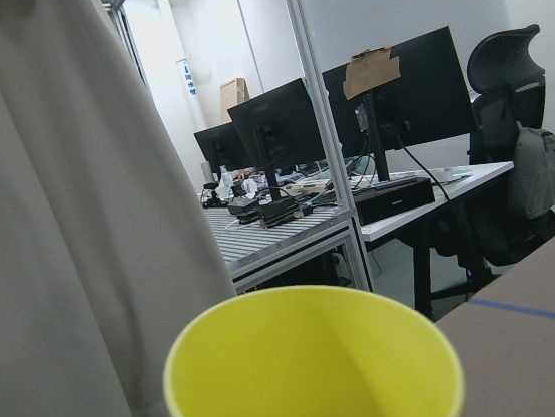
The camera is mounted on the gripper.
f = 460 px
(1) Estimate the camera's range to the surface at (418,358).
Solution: 12.8 centimeters
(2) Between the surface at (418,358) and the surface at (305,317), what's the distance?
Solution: 4.0 centimeters
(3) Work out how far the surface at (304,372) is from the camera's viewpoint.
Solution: 15.6 centimeters
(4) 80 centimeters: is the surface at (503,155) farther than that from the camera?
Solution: yep
